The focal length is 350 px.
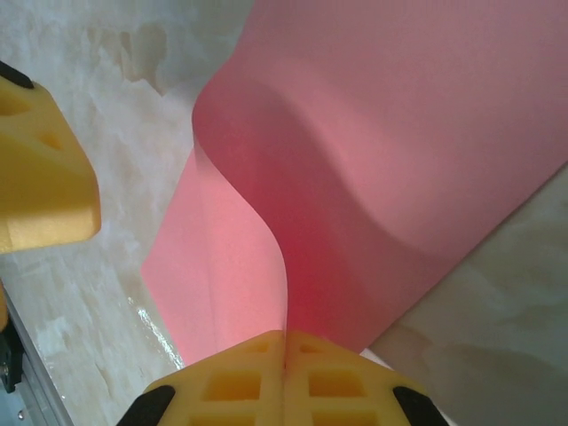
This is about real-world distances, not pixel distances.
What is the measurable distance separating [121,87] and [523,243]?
6.73 inches

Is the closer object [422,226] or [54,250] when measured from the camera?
[422,226]

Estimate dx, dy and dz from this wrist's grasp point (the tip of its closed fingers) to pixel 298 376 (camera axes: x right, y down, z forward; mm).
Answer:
(2, -5, -26)

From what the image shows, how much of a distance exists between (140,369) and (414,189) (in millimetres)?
172

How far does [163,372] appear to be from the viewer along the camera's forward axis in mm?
169

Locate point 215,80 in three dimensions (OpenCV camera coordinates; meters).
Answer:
(-0.024, -0.048, 0.122)

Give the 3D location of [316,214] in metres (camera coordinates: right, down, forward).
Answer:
(0.009, -0.001, 0.102)

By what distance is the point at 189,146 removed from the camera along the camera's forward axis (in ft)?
0.45

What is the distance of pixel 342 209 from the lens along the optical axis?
0.315 ft

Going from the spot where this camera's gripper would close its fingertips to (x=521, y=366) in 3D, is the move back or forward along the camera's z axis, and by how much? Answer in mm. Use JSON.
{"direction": "back", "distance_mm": 20}

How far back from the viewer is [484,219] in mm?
75

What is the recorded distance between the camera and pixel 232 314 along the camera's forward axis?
13.0 centimetres

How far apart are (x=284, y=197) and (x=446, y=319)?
0.06 metres

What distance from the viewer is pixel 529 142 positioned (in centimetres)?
6.8

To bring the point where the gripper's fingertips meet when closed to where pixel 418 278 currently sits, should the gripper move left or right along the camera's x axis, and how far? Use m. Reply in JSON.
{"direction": "right", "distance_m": 0.032}

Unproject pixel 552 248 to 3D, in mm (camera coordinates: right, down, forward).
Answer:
(53, 6, 68)

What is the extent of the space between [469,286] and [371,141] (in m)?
0.04

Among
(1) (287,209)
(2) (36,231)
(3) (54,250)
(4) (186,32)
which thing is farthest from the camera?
(3) (54,250)

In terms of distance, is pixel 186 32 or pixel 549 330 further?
pixel 186 32

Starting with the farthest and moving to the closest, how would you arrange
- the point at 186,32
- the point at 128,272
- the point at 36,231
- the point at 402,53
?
the point at 128,272, the point at 186,32, the point at 402,53, the point at 36,231

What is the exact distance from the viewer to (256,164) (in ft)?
0.38

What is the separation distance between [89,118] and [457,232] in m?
0.19

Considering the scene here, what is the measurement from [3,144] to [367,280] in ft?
0.28

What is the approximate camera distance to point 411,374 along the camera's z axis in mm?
89

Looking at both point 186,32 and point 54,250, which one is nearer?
point 186,32

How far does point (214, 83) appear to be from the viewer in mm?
123

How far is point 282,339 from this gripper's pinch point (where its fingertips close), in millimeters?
11
